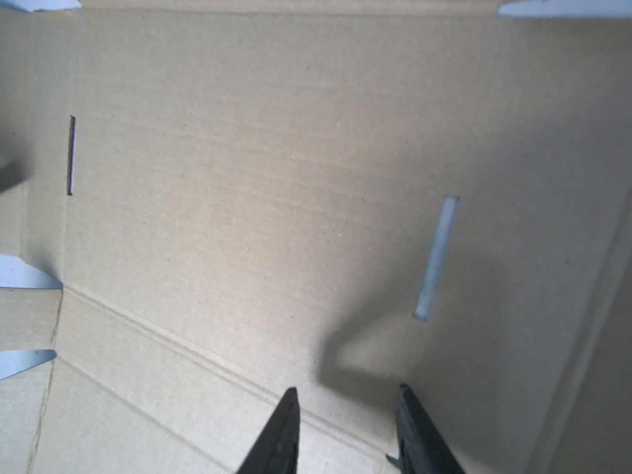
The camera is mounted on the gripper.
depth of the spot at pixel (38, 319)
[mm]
That's 178 mm.
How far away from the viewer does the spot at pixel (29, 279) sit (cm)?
Close to 18.5 cm.
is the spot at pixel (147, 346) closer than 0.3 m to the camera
yep
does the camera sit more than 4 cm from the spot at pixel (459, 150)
yep
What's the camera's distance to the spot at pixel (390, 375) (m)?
Close to 0.095 m.
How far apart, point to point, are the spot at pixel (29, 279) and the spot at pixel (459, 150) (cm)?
I'd say 25.0 cm.
